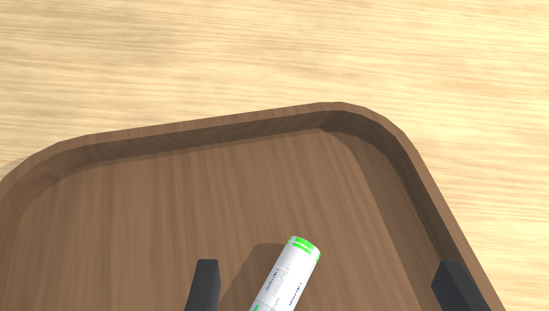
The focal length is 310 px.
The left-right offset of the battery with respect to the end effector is 11 mm left.
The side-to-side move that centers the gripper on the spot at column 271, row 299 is 19 mm left.
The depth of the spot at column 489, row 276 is 177 mm.
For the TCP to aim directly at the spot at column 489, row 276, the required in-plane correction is 104 mm right and 63 mm down.
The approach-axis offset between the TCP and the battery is 29 mm.
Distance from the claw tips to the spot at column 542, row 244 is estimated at 168 mm.
